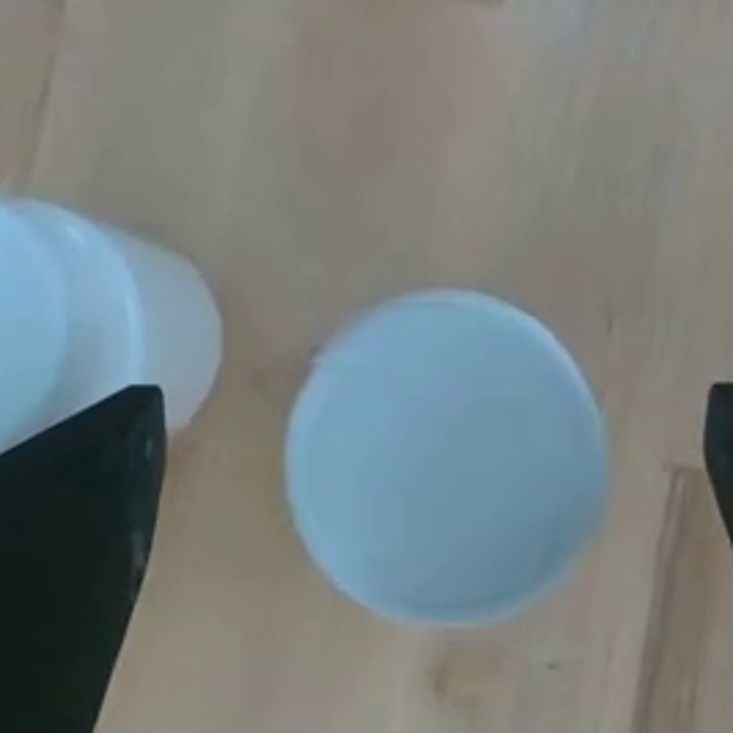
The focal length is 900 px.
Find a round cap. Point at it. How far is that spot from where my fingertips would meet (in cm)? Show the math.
Where the fingertips would meet: pixel (461, 430), depth ≈ 10.9 cm
Round cap: pixel (443, 426), depth ≈ 9.9 cm
Forward = object depth - fingertip depth = 9.9 - 10.9 = -1.0 cm
Right of the fingertips ≈ -0.3 cm
Down from the fingertips ≈ -0.2 cm
Distance = √(forward² + right² + down²) = √((-1.0)² + (-0.3)² + (-0.2)²) = 1.1 cm
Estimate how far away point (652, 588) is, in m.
0.164
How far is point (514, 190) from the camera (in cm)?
17.2
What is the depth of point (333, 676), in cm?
16.7
